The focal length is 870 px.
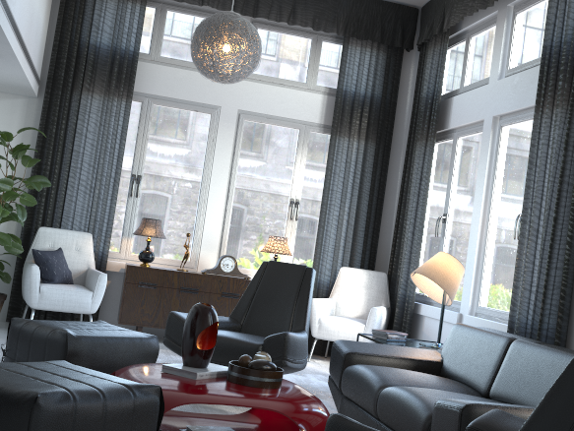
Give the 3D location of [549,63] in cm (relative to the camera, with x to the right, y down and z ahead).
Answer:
(165, -96, 541)

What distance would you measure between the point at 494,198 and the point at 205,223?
2678 mm

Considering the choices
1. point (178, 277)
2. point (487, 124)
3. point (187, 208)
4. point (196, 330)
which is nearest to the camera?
point (196, 330)

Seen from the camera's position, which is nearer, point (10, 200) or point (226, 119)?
point (10, 200)

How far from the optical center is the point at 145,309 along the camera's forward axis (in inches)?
281

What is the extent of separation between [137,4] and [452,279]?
3.87m

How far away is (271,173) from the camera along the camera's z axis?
790 cm

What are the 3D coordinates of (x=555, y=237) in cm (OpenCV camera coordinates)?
(157, 13, 502)

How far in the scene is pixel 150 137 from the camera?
7.68 meters

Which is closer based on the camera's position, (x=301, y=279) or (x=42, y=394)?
(x=42, y=394)

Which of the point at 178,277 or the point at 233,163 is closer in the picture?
the point at 178,277

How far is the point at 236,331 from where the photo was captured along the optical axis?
218 inches

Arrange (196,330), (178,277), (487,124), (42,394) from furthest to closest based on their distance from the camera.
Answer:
(178,277) → (487,124) → (196,330) → (42,394)

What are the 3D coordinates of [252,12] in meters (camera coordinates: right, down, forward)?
(-0.30, -1.79, 7.69)

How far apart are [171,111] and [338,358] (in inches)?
143

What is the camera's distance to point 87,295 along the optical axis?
678cm

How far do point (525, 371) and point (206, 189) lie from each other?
4329 millimetres

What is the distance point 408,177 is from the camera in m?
7.74

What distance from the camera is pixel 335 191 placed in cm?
784

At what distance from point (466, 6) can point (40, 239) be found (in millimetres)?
3874

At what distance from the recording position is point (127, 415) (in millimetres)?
2909

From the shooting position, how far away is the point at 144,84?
7.65 meters

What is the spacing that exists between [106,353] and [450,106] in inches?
159
